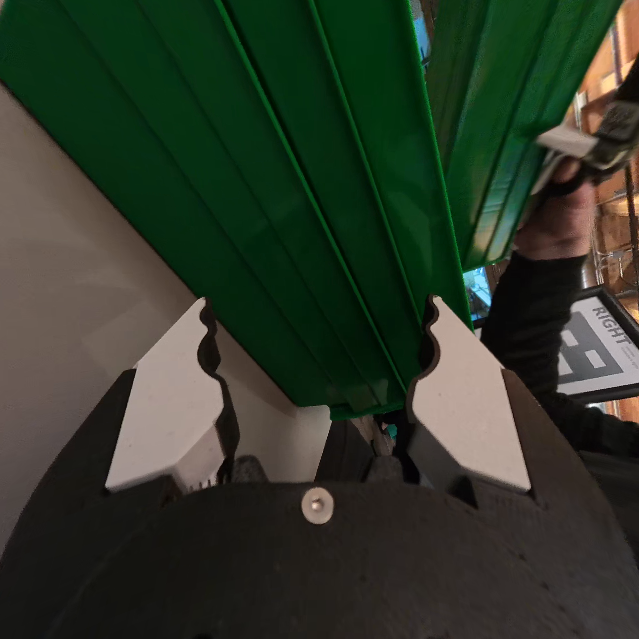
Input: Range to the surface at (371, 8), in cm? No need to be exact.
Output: 8 cm
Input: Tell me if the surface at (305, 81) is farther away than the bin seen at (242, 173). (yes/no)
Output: No
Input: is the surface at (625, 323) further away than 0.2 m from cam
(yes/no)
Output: Yes
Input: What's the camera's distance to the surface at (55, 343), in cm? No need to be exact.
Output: 10 cm
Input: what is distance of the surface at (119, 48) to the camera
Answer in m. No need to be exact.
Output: 0.10 m
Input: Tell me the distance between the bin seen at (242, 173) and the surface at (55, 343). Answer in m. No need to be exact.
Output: 0.10 m
